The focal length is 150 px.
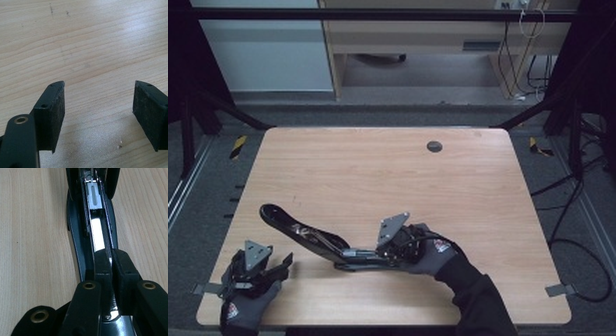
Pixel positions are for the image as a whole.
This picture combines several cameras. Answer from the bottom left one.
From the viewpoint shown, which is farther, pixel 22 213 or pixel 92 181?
pixel 22 213

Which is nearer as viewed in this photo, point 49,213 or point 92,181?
point 92,181

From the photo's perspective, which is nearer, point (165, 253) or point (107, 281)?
point (107, 281)

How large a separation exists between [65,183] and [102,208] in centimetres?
8.9

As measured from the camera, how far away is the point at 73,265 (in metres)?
0.159

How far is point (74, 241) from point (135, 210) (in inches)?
3.55

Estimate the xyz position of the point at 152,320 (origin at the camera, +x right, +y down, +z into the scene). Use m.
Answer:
(0.025, 0.025, 0.053)

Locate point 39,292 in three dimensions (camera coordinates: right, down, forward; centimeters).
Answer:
(-4.2, 3.9, 14.9)

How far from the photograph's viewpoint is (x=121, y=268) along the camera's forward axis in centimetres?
7.9

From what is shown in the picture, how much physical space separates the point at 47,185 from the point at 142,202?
122 millimetres

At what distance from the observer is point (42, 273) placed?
0.510ft

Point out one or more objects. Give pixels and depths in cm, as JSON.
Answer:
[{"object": "staple channel", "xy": [97, 220], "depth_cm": 12.9}]

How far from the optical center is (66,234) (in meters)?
0.171

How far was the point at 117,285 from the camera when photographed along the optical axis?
0.082 meters

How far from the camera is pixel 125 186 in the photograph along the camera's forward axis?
0.196 meters

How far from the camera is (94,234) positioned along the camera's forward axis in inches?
4.46

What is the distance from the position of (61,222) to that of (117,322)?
11.9cm

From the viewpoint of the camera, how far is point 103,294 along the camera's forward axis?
0.077m
